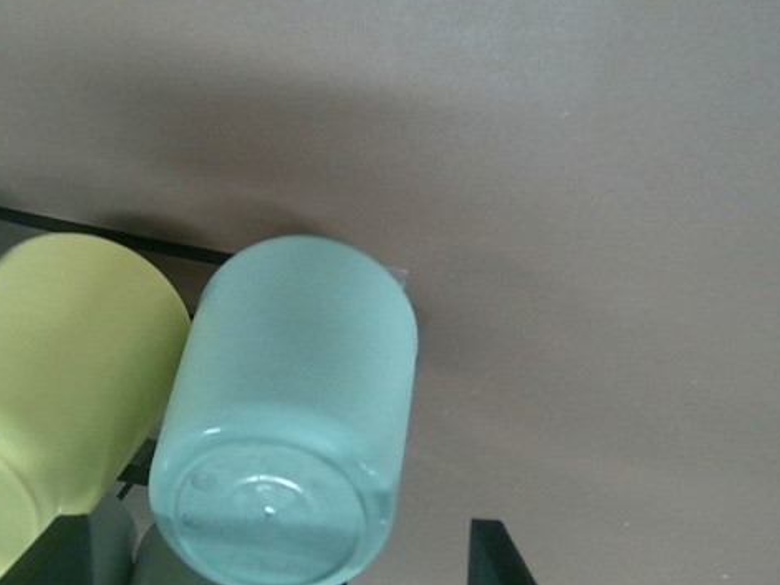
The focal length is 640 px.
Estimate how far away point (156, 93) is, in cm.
26.7
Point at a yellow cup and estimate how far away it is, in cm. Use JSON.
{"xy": [4, 426], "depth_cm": 14.1}
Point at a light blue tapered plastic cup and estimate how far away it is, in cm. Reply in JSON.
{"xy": [284, 431], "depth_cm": 14.1}
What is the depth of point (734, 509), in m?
0.334
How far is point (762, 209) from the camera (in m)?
0.275
